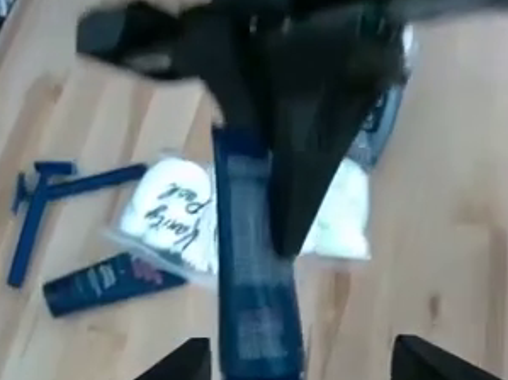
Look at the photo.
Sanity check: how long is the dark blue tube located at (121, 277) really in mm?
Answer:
Around 82 mm
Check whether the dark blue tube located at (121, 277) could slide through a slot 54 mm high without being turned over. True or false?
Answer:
True
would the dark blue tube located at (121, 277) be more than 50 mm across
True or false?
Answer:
False
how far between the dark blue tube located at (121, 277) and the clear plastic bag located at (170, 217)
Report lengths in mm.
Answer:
Around 57 mm
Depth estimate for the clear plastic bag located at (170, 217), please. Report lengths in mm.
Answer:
Around 416 mm
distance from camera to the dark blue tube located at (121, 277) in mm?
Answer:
Around 413 mm
